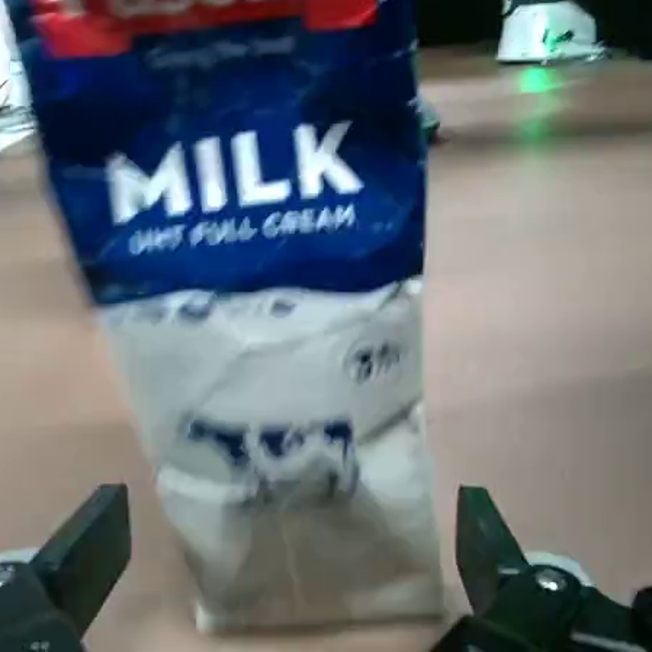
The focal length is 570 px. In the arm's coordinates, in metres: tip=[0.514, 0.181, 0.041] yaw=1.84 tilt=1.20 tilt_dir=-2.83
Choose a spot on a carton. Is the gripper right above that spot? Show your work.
Carton: at (250, 289)
Spot straight below the gripper: (296, 494)
Gap right in the picture ~ -0.001 m
Gap up in the picture ~ -0.003 m
Picture right, in the arm's axes = (cos(yaw), sin(yaw)) = (cos(1.84), sin(1.84)) = (-0.266, 0.964)
Picture up, in the arm's axes = (-sin(yaw), cos(yaw)) = (-0.964, -0.266)
Move = gap right * picture right + gap up * picture up = -0.001 * (-0.266, 0.964) + (-0.003) * (-0.964, -0.266) = (0.003, 0.000) m
Target = tip + move = (0.514, 0.181) + (0.003, 0.000) = (0.517, 0.181) m
Length of the move = sqrt(0.003**2 + 0.000**2) = 0.003 m
Lined up (within 0.02 m)? 0.003 < 0.02, so yes
